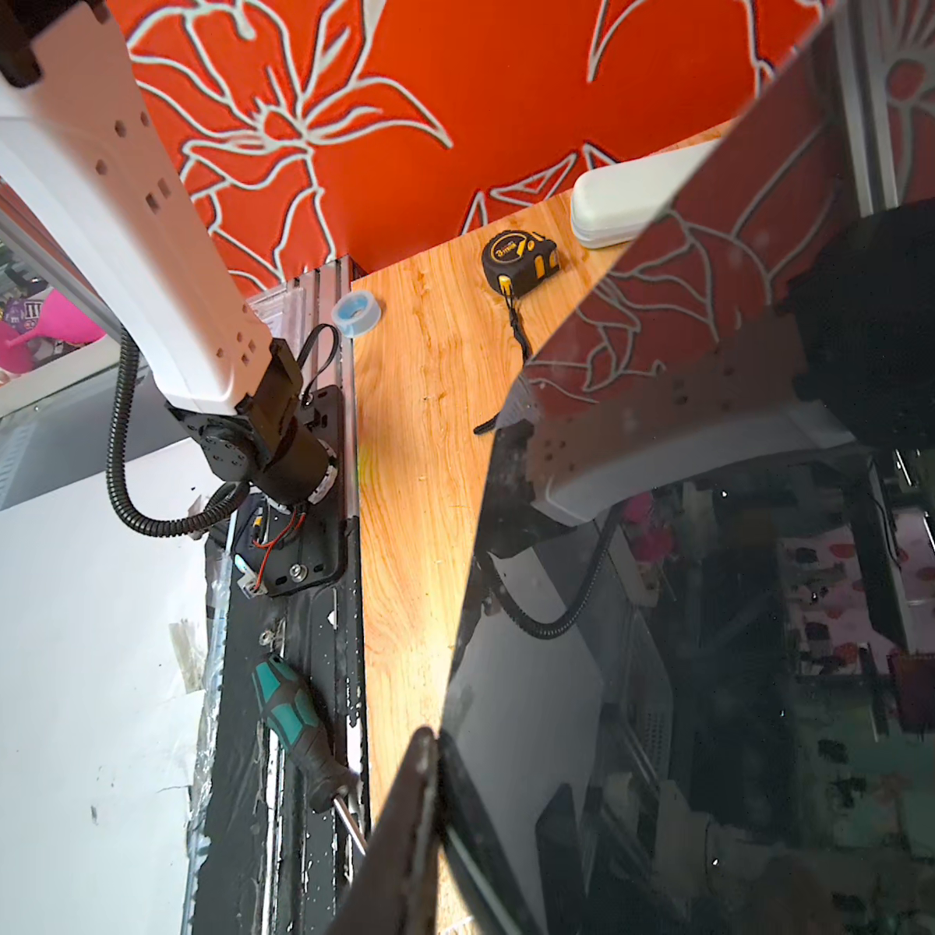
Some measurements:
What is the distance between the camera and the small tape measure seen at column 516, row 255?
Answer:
I'd say 50.8 cm.
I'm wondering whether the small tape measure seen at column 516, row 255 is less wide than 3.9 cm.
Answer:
no
